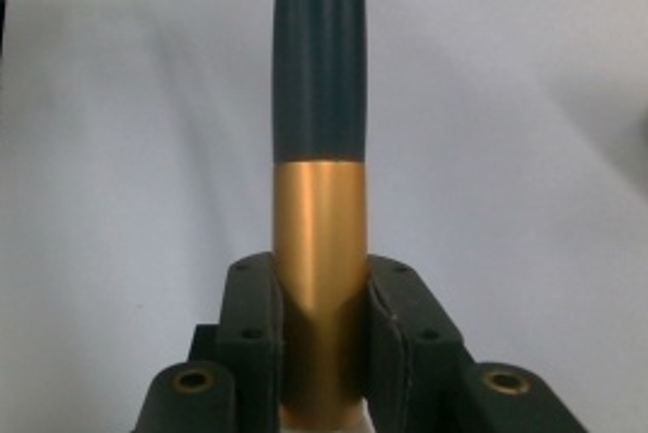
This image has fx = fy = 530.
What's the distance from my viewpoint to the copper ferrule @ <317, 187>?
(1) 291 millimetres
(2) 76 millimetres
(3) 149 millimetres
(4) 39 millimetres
2
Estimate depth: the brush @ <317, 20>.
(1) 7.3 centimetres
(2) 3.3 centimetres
1
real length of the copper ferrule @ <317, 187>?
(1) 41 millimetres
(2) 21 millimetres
1
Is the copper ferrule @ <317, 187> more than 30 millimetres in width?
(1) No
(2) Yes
1
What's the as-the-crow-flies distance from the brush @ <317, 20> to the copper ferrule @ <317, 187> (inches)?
0.9 inches
